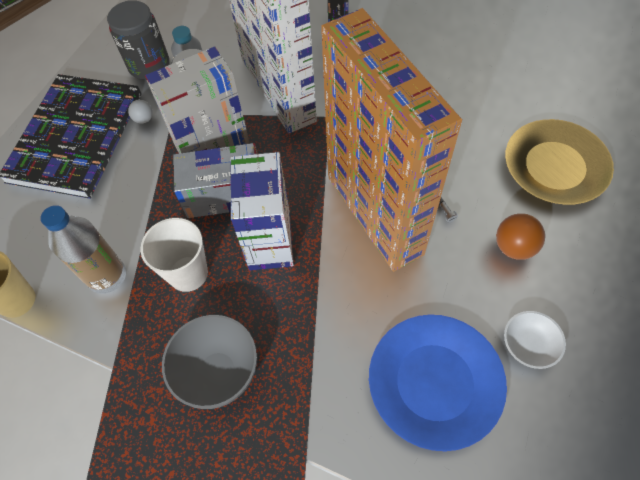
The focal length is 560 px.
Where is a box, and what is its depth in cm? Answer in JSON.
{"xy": [206, 179], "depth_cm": 81.7}
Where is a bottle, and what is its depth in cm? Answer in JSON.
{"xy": [83, 250], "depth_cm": 72.1}
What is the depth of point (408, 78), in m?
0.592
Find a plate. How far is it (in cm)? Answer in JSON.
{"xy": [559, 161], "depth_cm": 89.9}
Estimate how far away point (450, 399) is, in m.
0.730
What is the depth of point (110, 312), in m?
0.811
